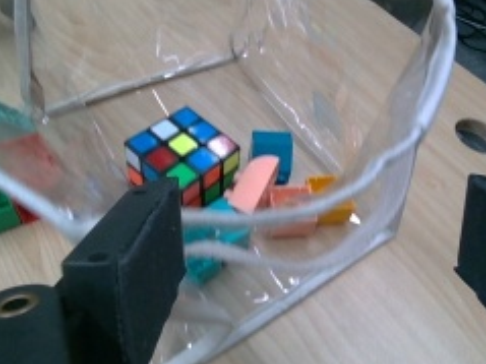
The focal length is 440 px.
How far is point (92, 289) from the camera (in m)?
0.064
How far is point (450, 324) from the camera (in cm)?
31.2
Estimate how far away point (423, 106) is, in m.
0.152
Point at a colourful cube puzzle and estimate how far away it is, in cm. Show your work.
Pixel: (181, 149)
Opposite edges: (143, 132), (223, 191)
Size in the image = √((223 - 143)² + (191 - 132)²) = 99 px
Actual size ≈ 6.7 cm
Distance = focal length × actual size / size in the image = 440 × 6.7 / 99 = 29.8 cm
